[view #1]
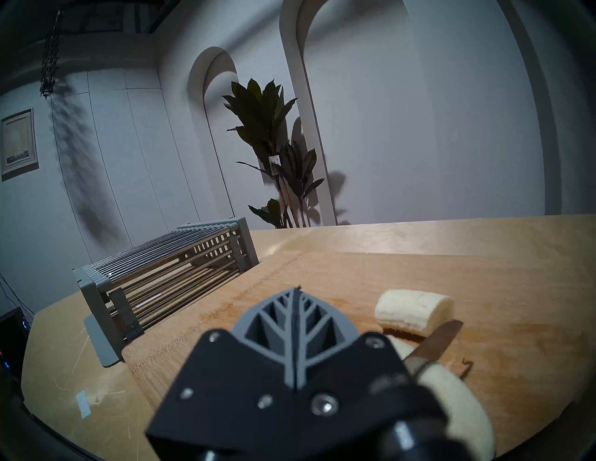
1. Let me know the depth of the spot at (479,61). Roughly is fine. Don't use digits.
Eighty-one centimetres
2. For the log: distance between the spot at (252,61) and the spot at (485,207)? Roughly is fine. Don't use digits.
One hundred seventy-nine centimetres
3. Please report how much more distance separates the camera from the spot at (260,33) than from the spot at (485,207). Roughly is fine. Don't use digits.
Thirty-seven centimetres
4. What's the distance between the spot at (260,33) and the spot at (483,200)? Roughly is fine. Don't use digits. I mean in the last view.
One hundred seventy-eight centimetres
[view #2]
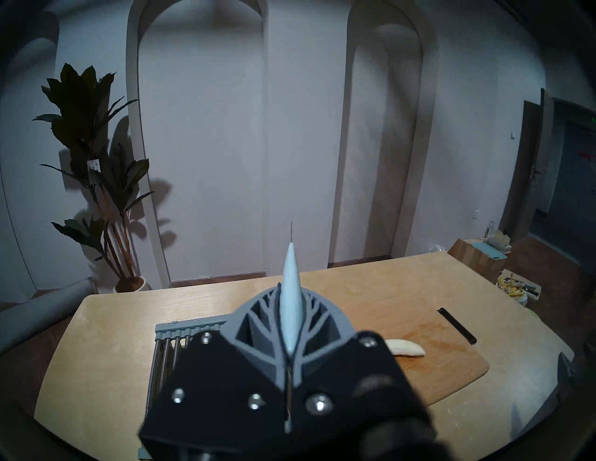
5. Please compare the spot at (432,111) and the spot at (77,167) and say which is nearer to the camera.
The spot at (77,167)
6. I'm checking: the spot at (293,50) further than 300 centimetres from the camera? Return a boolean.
False
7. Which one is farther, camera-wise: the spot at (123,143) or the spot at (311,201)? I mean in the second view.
The spot at (311,201)
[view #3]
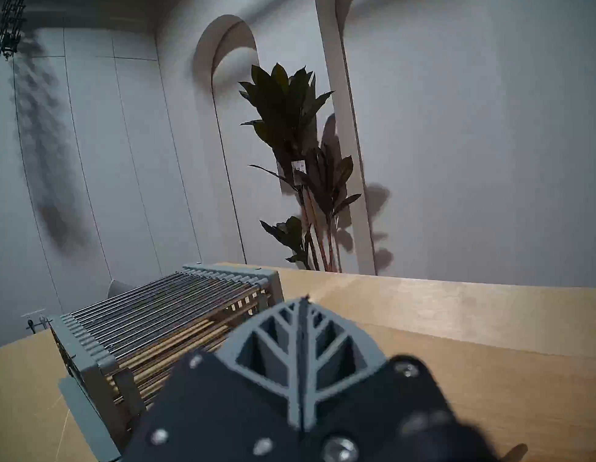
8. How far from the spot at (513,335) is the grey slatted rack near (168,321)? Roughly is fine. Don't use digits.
Thirty-six centimetres
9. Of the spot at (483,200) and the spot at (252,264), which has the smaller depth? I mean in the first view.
The spot at (252,264)
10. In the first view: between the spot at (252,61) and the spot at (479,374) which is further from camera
The spot at (252,61)
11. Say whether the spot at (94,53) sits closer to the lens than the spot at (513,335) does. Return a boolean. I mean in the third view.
False
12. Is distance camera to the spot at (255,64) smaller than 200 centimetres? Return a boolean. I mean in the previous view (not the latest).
True
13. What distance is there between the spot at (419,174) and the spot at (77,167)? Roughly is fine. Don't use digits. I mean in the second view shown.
Two hundred thirty-four centimetres
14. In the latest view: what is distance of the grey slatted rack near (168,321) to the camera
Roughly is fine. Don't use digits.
Twenty-nine centimetres
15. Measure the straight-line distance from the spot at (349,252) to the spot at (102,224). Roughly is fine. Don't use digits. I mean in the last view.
One hundred eighty-four centimetres
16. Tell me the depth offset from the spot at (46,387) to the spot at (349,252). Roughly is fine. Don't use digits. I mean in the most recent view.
One hundred thirty-five centimetres
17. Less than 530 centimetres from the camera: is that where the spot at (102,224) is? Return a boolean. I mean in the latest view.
True
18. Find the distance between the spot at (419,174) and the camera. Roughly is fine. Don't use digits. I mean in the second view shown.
One hundred eighty-two centimetres
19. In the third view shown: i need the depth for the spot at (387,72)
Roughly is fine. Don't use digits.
One hundred forty-eight centimetres
